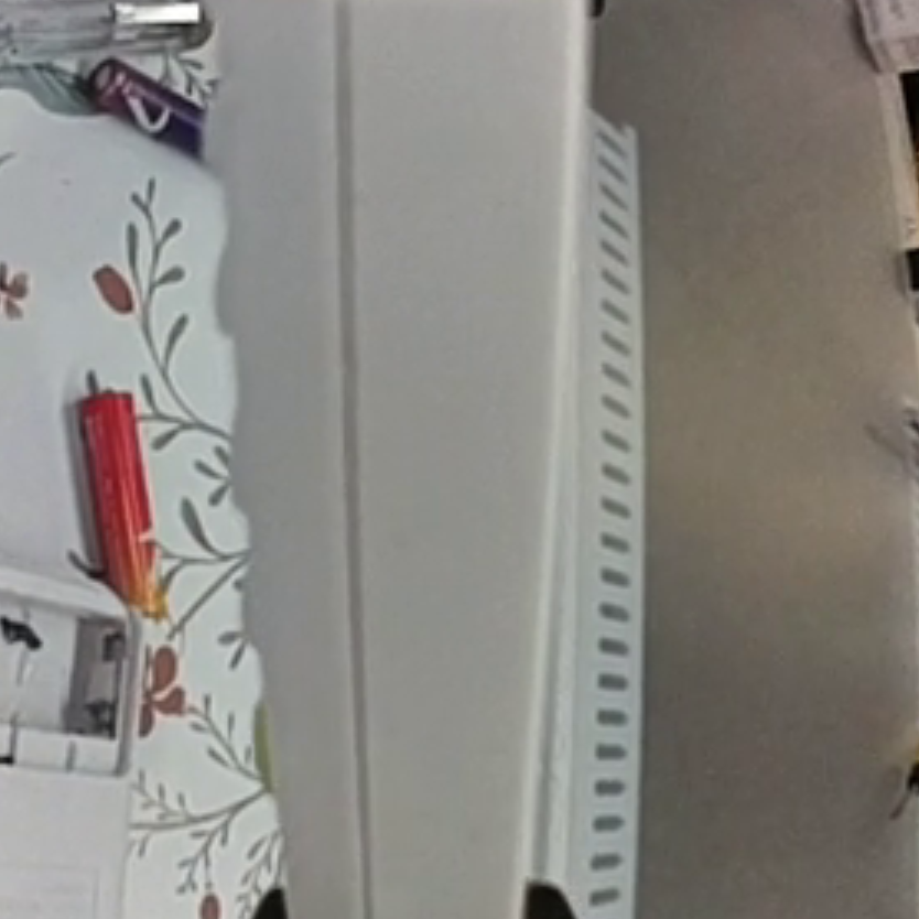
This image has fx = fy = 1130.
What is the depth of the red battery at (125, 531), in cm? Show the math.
Actual size: about 4.1 cm
Endpoints: (103, 393), (138, 608)
Size in pixels = sqrt((138 - 103)^2 + (608 - 393)^2) = 218 px
Distance = focal length * actual size / size in pixels = 1130 * 4.1 / 218 = 21.3 cm
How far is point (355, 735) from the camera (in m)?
0.055
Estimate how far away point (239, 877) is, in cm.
21.5
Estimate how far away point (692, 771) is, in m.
0.360
